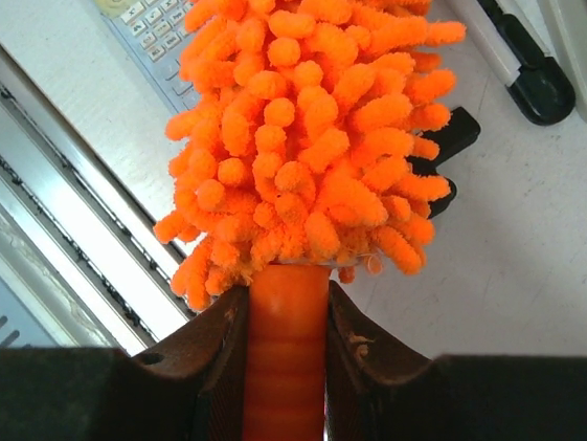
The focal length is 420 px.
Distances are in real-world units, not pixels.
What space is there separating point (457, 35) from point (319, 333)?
102mm

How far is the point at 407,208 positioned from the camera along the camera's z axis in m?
0.118

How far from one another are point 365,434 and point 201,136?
0.279 ft

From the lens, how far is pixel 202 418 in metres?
0.059

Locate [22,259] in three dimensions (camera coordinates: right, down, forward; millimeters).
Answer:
(-162, 23, 245)

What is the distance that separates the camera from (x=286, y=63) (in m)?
0.114

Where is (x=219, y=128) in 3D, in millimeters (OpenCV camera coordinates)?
(-20, -25, 115)

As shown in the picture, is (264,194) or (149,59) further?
(149,59)

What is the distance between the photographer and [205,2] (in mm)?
127

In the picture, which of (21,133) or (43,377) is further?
(21,133)

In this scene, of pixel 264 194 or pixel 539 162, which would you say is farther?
pixel 539 162

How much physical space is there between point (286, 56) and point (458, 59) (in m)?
0.164

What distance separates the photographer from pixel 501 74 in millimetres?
229

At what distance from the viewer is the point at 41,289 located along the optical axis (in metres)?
0.244

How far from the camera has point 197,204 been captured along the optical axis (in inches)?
4.50

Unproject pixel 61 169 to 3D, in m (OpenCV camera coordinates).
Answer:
(-0.140, -0.031, 0.249)

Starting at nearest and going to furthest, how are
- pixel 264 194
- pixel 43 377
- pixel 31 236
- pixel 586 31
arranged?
pixel 43 377 → pixel 264 194 → pixel 586 31 → pixel 31 236

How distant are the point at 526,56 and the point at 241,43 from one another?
178mm

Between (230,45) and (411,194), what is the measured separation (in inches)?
2.66

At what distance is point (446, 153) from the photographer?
0.231 meters

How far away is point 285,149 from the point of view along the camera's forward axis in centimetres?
11.1

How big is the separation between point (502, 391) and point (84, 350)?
0.035 m

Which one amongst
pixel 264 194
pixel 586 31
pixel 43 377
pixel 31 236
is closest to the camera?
pixel 43 377
